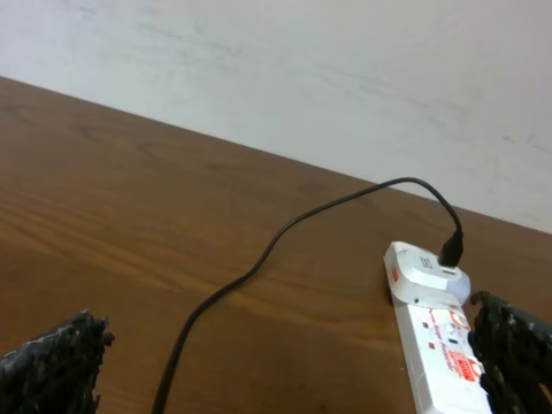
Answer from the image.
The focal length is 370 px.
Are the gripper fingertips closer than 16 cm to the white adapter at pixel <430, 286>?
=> no
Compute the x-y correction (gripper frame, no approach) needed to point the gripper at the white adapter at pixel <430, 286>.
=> 13.4 cm right and 13.1 cm down
